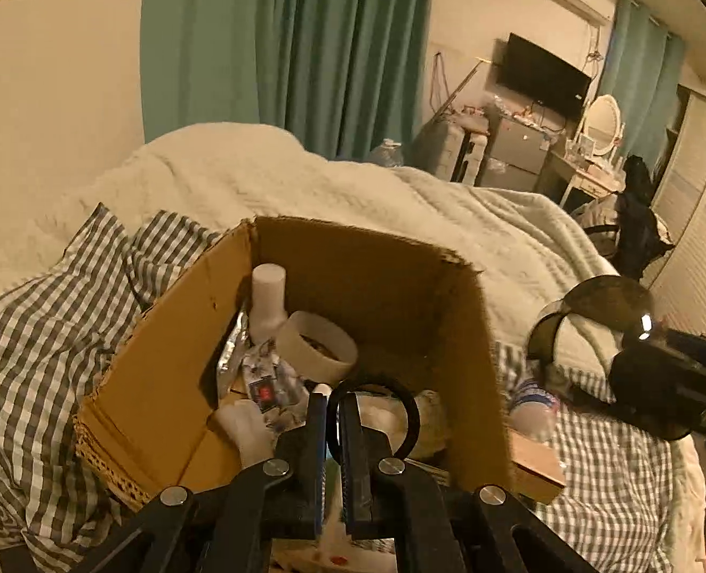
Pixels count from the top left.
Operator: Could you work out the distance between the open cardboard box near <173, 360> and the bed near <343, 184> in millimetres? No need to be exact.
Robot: approx. 499 mm
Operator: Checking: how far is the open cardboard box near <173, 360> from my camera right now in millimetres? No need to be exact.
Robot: approx. 201 mm
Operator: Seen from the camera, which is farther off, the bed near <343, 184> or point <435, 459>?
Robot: the bed near <343, 184>
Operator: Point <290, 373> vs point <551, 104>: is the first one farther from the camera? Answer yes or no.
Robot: no
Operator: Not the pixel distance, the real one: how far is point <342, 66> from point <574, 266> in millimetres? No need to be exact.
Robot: approx. 1821 mm
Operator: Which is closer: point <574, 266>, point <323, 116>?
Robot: point <574, 266>
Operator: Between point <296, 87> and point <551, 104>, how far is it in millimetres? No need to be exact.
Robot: approx. 1697 mm
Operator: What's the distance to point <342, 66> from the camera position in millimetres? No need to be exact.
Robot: approx. 1725 mm
